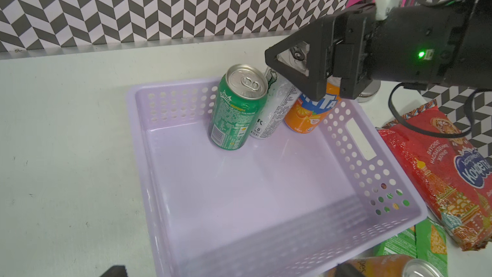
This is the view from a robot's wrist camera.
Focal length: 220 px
pre-approach fingertip alignment for the green can at column 238, row 107 - Right: 0.023 m, then up: 0.007 m.
the orange can at column 311, row 110 offset from the fingertips along pointing direction - 0.272 m.
the green can at column 238, row 107 forward offset from the fingertips along the gripper's axis - 0.196 m.
the orange can at column 311, row 110 lateral displacement from the gripper axis - Right: 0.146 m.
